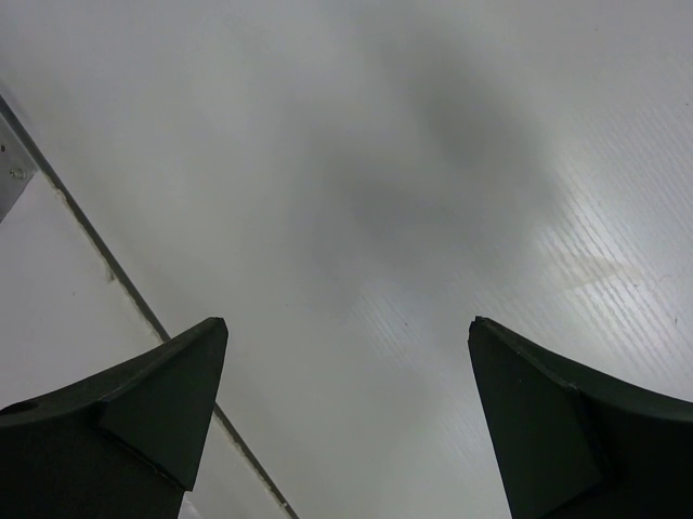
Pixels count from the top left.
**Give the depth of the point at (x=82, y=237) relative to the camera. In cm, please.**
40 centimeters or so.

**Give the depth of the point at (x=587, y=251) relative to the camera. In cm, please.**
26 centimeters or so.

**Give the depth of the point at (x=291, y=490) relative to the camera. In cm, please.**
38 centimeters or so.

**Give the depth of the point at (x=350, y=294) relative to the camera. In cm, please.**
32 centimeters or so.

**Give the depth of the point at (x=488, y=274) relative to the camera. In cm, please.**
29 centimeters or so.

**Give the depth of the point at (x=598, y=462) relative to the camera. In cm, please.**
7 centimeters or so.

